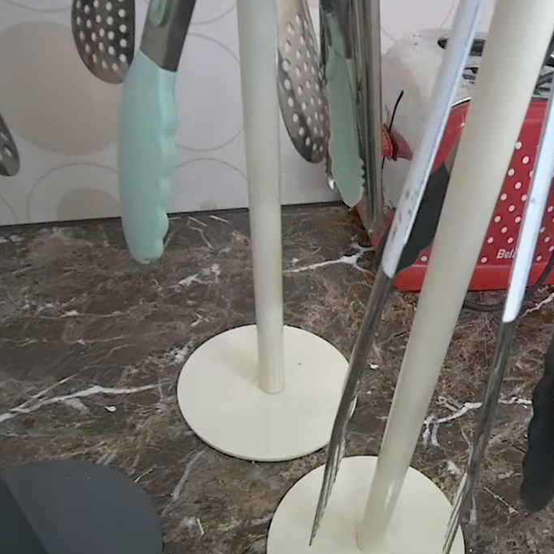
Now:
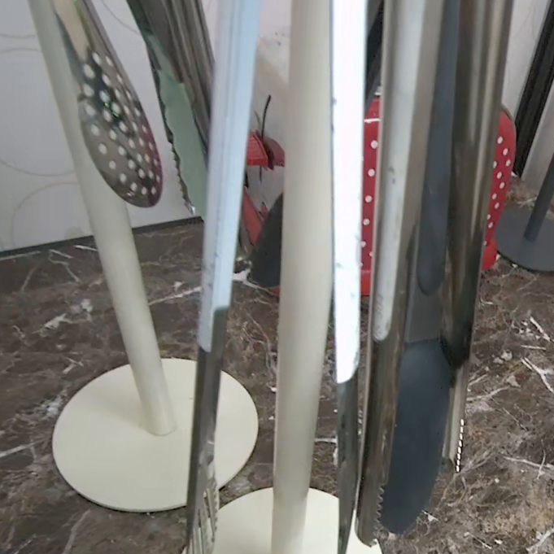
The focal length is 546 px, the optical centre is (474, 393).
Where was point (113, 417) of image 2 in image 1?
[232, 371]
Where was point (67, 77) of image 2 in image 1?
[270, 38]
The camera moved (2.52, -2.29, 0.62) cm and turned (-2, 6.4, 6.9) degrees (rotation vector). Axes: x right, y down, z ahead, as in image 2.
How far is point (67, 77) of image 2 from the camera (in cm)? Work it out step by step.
Same point in image 1: (270, 38)
Lens distortion: small, but non-square pixels can throw off triangulation
Estimated depth ≈ 21.2 cm
